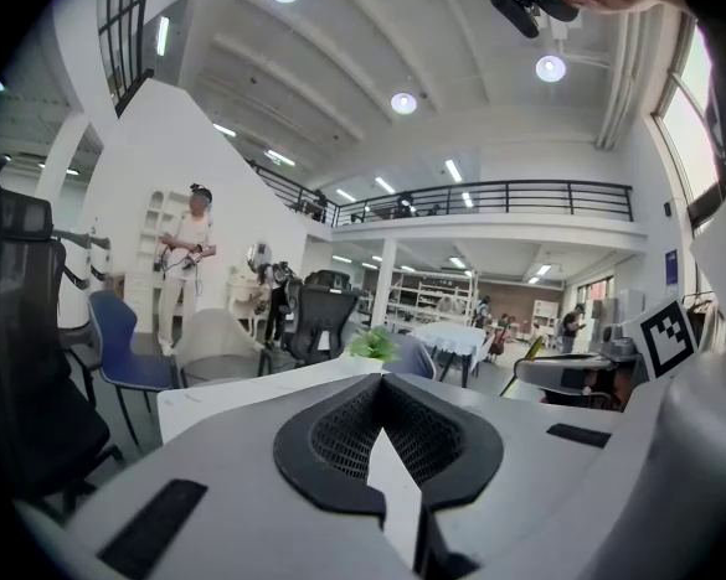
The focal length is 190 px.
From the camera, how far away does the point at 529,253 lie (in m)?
3.68

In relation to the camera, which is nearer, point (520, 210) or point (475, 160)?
point (520, 210)

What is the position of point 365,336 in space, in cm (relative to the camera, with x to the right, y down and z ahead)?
(0.8, 16.2, 64.4)

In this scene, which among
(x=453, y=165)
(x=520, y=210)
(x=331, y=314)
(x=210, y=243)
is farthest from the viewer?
(x=453, y=165)

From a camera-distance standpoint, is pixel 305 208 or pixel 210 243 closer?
pixel 210 243

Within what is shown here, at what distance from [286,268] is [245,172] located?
6.373 feet

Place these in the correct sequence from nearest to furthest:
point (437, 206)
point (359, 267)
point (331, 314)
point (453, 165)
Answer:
point (331, 314) → point (437, 206) → point (453, 165) → point (359, 267)

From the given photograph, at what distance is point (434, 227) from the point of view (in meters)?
3.50

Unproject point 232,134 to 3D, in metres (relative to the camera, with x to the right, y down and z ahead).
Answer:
(-4.442, -5.105, 4.437)

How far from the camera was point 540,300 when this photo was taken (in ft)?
16.12

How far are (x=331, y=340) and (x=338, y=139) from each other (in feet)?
21.38

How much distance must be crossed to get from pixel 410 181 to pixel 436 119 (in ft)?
8.29

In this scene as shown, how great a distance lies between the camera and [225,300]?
8.744 ft

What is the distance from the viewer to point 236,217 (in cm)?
262.4

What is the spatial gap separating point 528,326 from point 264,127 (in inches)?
439.87

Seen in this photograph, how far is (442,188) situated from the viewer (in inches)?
146.07

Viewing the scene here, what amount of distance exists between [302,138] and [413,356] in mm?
7244

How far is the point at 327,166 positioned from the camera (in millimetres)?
6202

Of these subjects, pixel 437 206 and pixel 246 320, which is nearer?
pixel 246 320

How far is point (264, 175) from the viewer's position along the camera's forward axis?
4.38 metres

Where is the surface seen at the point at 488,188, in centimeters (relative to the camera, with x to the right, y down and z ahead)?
(260.4, -211.8, 313.6)

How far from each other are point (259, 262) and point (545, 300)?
27.143ft

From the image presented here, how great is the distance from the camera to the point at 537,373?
14.8 cm
